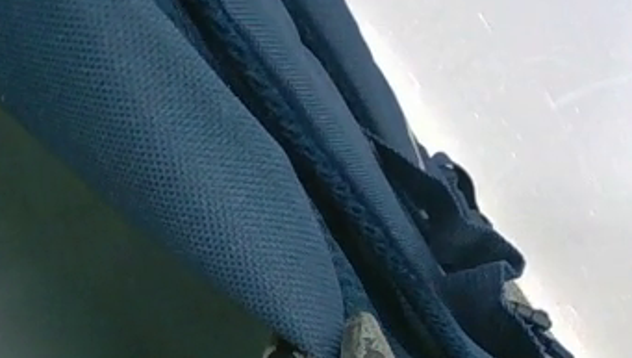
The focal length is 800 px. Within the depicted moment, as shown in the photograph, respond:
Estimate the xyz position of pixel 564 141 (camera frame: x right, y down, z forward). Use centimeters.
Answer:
(20.9, -3.0, 67.0)

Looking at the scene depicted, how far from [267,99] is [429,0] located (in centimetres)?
57.1

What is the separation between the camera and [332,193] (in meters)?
0.154

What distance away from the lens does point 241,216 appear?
124 mm

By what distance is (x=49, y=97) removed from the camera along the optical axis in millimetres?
125

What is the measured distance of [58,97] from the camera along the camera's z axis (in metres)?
0.124

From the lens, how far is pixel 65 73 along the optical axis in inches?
4.86

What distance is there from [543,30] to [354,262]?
1.773 ft

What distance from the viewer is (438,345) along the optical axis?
0.168 metres

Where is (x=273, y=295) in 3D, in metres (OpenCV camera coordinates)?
(-0.006, 0.018, 0.121)

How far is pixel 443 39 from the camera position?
0.698 m

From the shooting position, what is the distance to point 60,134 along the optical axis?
125 mm

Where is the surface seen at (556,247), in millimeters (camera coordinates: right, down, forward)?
(215, 62, 704)

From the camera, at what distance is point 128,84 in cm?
12.3

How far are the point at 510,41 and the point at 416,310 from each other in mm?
542

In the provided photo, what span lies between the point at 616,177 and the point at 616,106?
6.0 centimetres
